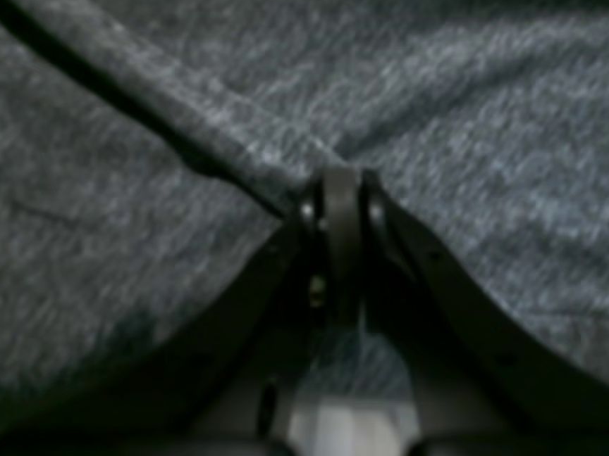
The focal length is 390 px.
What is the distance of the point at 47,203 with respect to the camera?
0.385 feet

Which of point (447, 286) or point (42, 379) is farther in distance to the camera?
point (42, 379)

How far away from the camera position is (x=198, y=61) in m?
0.129

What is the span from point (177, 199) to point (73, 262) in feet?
0.105

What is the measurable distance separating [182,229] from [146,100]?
3.8 cm

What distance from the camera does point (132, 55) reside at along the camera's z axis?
11.6 cm

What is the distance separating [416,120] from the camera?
0.125m

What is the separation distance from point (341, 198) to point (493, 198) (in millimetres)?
57

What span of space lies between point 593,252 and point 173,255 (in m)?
0.133

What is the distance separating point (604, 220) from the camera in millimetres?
120

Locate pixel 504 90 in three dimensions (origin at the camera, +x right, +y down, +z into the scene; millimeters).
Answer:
(70, -48, 127)

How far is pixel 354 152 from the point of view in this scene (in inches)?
4.91

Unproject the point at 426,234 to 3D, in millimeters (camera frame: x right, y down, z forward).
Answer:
(29, 2, 87)

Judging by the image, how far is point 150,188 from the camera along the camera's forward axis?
4.67 inches

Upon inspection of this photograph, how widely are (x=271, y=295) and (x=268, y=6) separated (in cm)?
10.0

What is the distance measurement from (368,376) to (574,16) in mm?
147

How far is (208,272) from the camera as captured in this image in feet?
0.366

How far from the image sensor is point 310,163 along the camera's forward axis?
4.43 inches

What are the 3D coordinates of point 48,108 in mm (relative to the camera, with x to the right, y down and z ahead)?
(-72, -34, 120)

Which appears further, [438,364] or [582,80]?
[582,80]

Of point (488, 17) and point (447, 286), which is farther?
point (488, 17)
